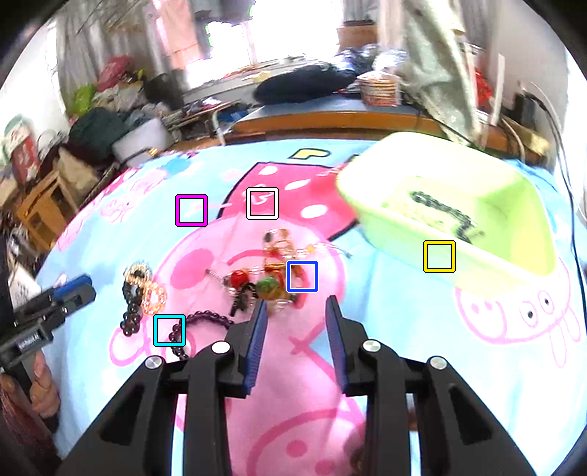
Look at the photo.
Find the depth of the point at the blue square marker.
around 16 cm
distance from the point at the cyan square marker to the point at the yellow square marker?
around 20 cm
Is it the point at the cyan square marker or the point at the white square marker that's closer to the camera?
the point at the cyan square marker
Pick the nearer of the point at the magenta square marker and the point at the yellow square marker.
the point at the yellow square marker
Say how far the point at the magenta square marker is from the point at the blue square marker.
around 18 cm
